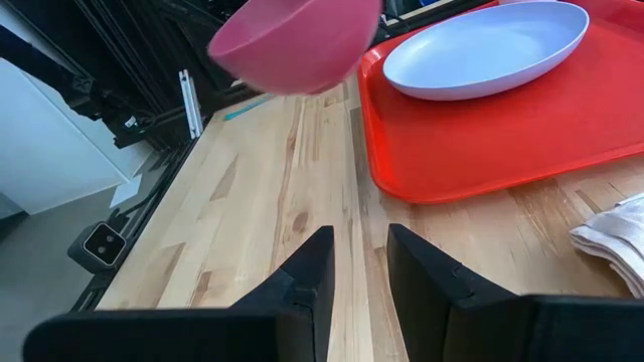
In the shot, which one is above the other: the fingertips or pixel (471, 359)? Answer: the fingertips
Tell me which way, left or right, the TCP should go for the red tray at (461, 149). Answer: right
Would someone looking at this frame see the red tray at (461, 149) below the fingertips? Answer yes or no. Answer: no
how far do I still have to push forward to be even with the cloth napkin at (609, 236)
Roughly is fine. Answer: 8 centimeters
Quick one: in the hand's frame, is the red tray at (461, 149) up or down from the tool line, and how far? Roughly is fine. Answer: down 3 centimeters
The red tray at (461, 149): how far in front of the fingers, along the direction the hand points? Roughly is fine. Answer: 24 centimeters
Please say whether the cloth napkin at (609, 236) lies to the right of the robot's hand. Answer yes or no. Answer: yes
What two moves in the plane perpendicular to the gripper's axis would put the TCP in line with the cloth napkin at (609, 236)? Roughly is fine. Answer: right 16 centimeters; down 4 centimeters
